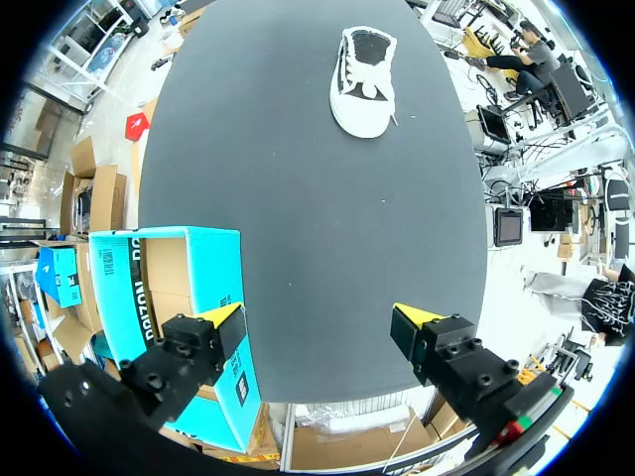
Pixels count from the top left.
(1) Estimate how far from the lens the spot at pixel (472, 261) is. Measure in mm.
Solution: About 320 millimetres.
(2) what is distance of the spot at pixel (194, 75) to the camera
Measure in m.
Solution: About 0.31 metres.
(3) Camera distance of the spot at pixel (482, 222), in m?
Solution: About 0.32 metres.
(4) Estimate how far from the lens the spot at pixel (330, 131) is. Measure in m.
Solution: About 0.31 metres.
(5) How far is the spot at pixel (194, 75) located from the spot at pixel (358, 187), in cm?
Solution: About 44 centimetres.
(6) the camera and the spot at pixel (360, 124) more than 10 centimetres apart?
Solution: Yes.
